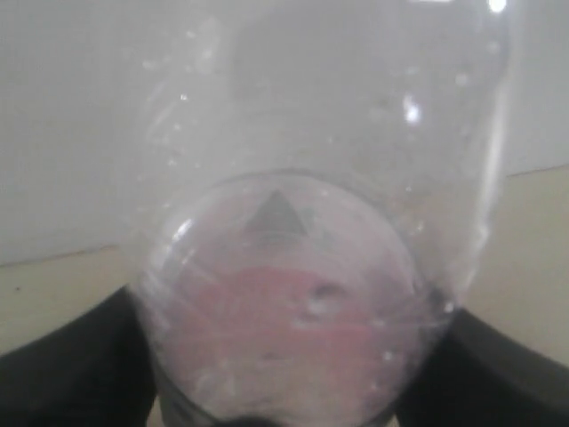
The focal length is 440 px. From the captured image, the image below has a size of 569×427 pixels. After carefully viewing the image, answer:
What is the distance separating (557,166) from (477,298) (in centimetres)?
18.4

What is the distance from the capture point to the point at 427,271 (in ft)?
0.872

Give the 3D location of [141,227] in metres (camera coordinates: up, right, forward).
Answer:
(-0.019, -0.080, 0.248)

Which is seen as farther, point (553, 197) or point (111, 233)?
point (553, 197)

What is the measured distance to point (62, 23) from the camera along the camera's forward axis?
6.48 inches

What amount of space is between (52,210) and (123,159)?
0.145ft

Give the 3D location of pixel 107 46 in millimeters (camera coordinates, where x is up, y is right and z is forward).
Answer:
(59, -70, 176)

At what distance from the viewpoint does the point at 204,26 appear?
0.189m

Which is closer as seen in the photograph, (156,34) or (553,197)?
(156,34)

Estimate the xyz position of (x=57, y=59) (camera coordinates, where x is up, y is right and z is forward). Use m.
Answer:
(0.052, -0.088, 0.172)

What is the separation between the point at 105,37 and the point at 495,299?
24.3cm

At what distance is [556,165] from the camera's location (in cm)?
36.6

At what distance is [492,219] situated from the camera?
0.312 m

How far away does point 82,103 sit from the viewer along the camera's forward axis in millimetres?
188

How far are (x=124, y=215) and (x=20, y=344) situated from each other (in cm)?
7.7

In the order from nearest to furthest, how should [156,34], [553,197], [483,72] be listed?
[156,34] → [483,72] → [553,197]

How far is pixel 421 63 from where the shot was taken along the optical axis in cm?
24.5

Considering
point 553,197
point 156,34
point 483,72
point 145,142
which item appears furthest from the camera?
point 553,197

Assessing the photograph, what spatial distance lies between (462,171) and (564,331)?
0.395 feet

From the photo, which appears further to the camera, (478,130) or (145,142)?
(478,130)

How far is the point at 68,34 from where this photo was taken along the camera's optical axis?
0.550 ft

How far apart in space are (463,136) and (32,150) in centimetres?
25.4

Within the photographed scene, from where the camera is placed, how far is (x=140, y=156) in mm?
220
